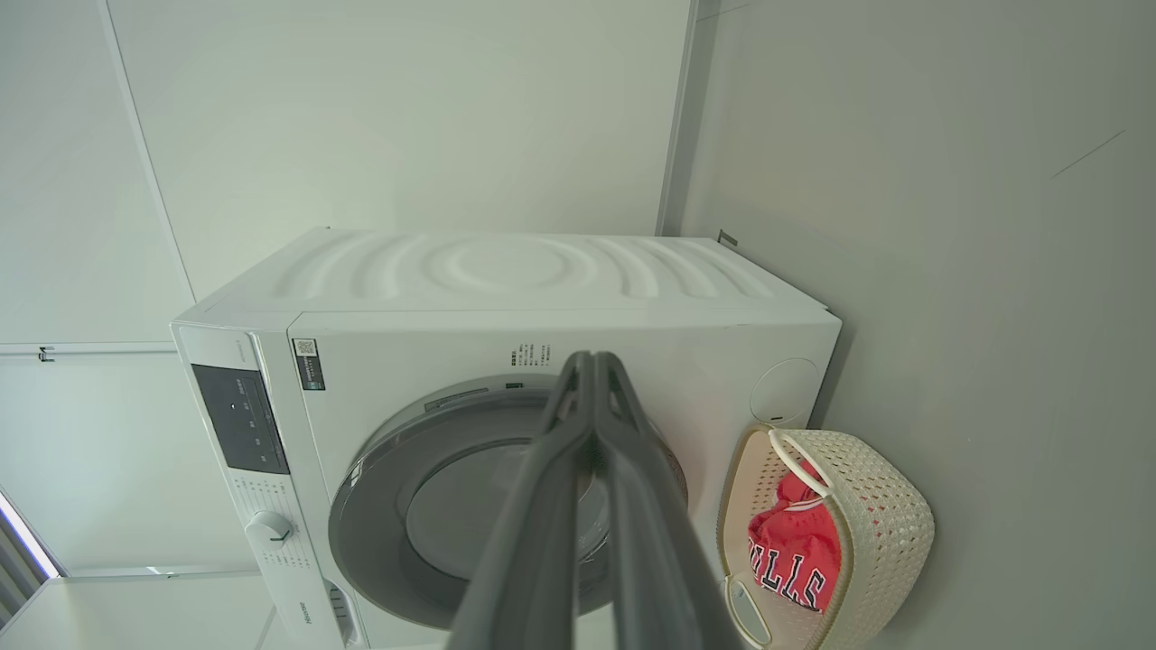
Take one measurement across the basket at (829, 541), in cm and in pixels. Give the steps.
True size ~ 26.1 cm
Endpoints: (718, 534), (928, 549)
Apparent size = sqrt((928 - 718)**2 + (549 - 534)**2) = 211 px
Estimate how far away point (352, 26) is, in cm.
86.8
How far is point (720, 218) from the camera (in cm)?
95.1
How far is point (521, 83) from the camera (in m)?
0.941
